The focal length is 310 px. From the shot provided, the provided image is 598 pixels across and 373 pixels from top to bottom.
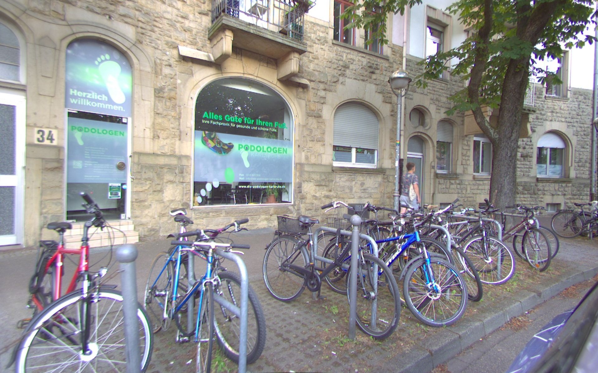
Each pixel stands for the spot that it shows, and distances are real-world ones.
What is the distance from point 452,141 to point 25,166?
12872 millimetres

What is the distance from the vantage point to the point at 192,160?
22.7ft

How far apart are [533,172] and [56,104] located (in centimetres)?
1642

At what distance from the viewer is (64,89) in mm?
5468

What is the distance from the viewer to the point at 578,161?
13803mm

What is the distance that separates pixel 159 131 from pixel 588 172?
17702 mm

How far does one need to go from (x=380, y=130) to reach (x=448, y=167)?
4.19 meters

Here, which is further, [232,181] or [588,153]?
[588,153]

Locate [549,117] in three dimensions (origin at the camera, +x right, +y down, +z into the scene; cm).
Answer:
(1098, -273, 1334)

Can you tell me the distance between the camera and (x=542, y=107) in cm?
1330

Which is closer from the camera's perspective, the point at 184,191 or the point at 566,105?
the point at 184,191

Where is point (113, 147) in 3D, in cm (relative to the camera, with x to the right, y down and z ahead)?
(-357, -66, 607)

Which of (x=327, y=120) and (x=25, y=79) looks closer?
(x=25, y=79)

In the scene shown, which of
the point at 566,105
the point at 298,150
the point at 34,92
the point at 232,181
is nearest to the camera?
the point at 34,92

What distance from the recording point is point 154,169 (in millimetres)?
6353

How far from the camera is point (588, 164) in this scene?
13.8 m

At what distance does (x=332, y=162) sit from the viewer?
30.3ft

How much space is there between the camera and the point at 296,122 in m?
8.57

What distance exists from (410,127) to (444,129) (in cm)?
212

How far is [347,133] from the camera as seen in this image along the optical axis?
974 cm

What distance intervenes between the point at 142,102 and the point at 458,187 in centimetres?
1124

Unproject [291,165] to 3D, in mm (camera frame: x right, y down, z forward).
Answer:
(-113, -474, 8516)

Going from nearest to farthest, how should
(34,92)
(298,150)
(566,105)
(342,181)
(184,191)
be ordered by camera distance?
(34,92), (184,191), (298,150), (342,181), (566,105)
